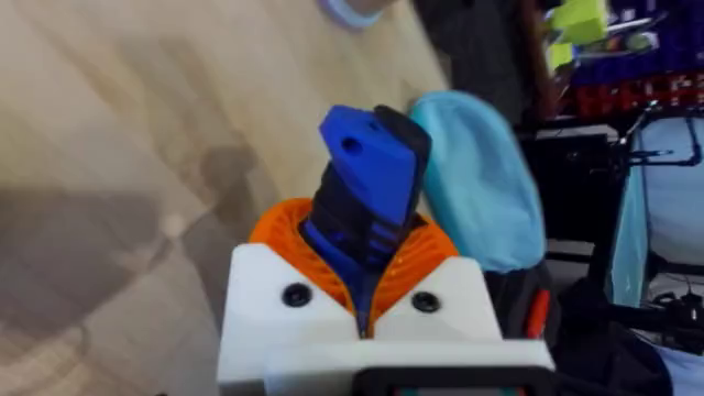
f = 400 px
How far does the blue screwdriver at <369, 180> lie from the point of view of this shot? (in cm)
16.5 centimeters.
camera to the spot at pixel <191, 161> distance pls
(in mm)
228 millimeters.
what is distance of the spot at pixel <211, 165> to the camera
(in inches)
9.4 inches.
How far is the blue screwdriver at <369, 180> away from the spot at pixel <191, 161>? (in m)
0.117 meters.
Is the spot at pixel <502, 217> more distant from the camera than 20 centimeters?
Yes.
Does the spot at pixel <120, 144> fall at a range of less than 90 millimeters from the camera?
No.
